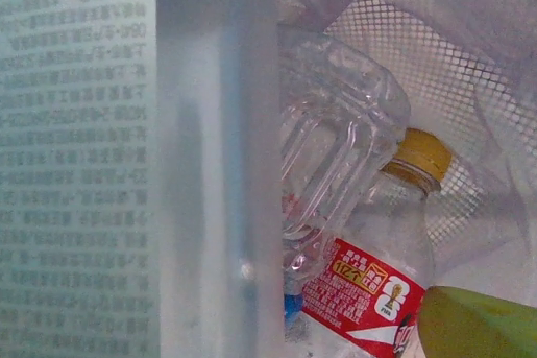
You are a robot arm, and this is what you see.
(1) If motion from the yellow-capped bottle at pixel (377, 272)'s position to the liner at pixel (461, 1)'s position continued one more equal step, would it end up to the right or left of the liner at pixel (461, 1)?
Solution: right
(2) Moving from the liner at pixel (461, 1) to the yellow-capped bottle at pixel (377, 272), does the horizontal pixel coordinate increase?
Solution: no
